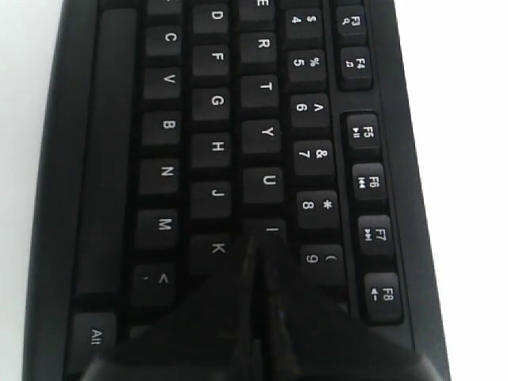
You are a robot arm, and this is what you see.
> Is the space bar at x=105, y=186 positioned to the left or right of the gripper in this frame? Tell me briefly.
To grasp the space bar at x=105, y=186, the jaws have to slide left.
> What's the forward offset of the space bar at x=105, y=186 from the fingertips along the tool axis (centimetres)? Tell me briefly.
The axial distance from the jaws to the space bar at x=105, y=186 is 3 centimetres.
